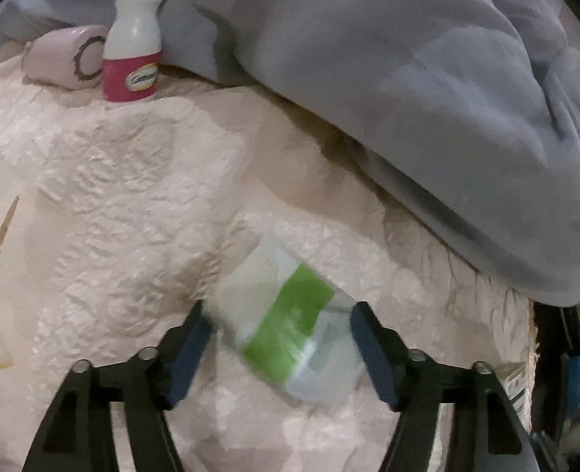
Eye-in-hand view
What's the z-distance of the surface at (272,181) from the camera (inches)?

5.7 in.

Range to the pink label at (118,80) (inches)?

Close to 4.8 in.

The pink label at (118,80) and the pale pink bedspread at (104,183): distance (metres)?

0.091 m or so.

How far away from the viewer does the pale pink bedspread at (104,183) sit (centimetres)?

I'd estimate 10.6 cm.

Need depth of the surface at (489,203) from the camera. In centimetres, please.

It's 10.4 cm away.

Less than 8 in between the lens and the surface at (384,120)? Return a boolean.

True

